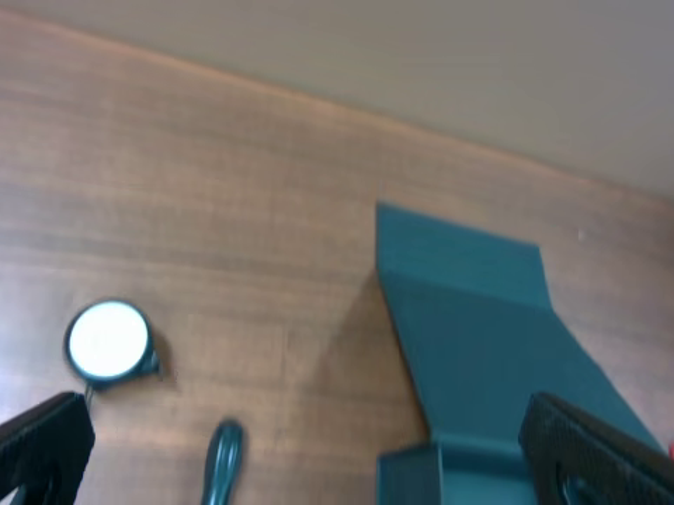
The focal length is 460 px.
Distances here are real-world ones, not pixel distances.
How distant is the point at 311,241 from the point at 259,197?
64 mm

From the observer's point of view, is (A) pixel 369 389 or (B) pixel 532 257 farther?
(B) pixel 532 257

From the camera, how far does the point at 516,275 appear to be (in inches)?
19.28

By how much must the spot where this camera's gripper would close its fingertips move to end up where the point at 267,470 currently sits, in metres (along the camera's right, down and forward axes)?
(-0.041, 0.116, 0.215)

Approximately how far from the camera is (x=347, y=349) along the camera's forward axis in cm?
37.8

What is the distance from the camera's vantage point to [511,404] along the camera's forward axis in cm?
33.1

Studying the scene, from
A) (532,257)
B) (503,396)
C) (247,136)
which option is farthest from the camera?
(532,257)

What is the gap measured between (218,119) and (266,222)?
125 mm

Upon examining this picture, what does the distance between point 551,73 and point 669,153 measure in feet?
0.732

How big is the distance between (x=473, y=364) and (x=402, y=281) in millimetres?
103

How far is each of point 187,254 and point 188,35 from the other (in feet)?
0.787

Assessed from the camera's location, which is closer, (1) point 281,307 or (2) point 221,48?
(1) point 281,307

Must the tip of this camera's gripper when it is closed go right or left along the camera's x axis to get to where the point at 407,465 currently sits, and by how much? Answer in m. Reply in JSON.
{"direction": "right", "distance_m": 0.054}

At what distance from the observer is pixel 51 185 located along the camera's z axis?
0.353 m

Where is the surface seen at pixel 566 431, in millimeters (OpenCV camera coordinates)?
(40, 32, 82)

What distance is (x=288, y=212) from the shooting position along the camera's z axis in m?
0.424

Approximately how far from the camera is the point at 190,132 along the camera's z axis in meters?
0.429

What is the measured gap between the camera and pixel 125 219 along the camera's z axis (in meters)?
0.362

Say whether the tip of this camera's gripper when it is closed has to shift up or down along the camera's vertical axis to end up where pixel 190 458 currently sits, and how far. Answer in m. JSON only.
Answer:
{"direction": "down", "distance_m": 0.103}

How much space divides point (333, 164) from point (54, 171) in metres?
0.257

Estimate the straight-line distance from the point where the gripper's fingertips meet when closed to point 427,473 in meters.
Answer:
0.223

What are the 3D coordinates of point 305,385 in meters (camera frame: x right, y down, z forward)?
(-0.025, 0.102, 0.350)

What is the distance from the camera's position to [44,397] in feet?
0.922

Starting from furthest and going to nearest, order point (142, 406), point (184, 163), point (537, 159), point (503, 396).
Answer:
1. point (537, 159)
2. point (184, 163)
3. point (503, 396)
4. point (142, 406)

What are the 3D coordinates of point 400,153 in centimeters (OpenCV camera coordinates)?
(7.1, -11.2, 52.0)

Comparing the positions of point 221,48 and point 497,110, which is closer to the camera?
point 221,48

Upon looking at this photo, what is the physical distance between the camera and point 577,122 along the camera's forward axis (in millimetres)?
549
